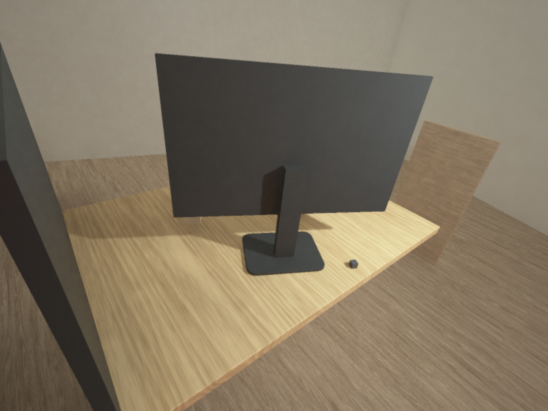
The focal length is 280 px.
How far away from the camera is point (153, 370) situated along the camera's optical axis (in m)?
0.524

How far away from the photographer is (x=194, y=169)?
638 millimetres

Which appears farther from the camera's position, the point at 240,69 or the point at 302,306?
the point at 302,306

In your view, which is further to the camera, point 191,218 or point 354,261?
point 191,218

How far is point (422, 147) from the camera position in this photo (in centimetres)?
206.3

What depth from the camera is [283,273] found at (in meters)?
0.757

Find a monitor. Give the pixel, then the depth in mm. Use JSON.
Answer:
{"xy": [279, 136], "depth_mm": 633}

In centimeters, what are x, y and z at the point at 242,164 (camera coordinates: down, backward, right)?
(-9.4, -65.4, -7.2)

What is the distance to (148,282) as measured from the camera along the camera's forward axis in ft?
2.275

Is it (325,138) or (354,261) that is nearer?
(325,138)

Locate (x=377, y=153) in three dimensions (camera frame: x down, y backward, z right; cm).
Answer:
(-13.0, -70.4, 25.7)

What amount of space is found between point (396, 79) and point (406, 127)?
12.0 centimetres

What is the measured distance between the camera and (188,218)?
0.890m

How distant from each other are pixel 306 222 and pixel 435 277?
167.3 cm

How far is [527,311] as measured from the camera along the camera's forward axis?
76.17 inches

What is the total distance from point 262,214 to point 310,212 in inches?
5.16

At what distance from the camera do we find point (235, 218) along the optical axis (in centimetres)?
95.6

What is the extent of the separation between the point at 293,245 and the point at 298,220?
83 mm
